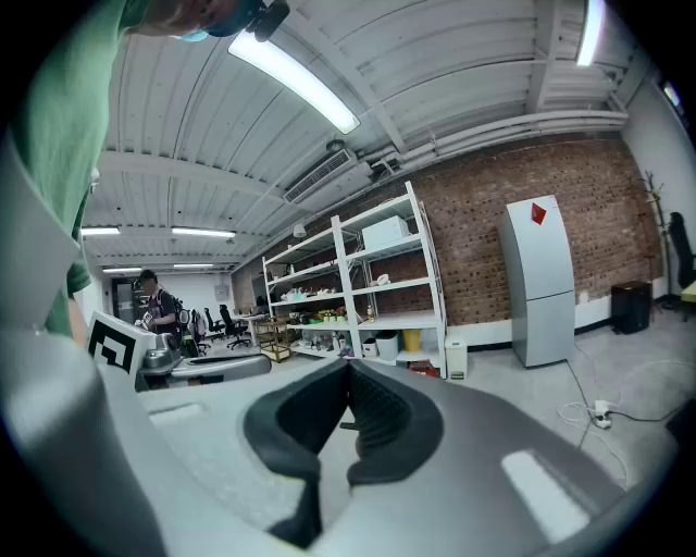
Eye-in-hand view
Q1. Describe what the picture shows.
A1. A wide-angle view past a gripper with dark padded fingers shows a large room with white shelves full of items, a tall light-coloured fridge against a brick wall, and a person standing in the background.

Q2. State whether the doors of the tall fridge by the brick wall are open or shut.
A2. Shut

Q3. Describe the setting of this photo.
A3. It is an indoor workspace with a brick wall, a white ribbed ceiling and long strip lights.

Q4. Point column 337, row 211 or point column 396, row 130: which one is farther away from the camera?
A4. Point column 337, row 211 is further.

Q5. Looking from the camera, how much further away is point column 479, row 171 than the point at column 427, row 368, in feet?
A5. Estimated 1.8 feet.

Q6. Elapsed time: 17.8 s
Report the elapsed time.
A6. The elapsed time is 17.8 seconds.

